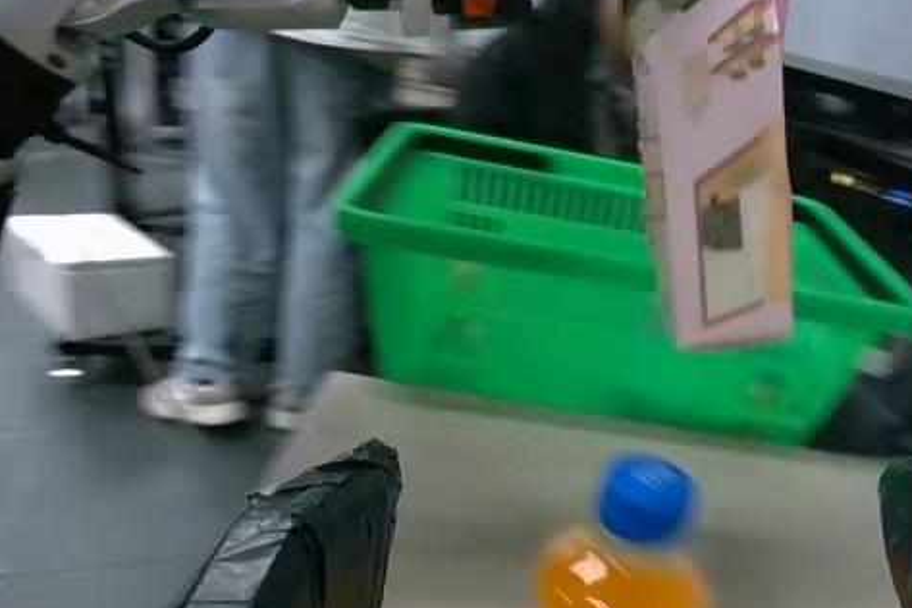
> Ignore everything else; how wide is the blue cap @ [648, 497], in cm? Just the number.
3.0
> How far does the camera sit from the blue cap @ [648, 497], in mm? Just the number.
231
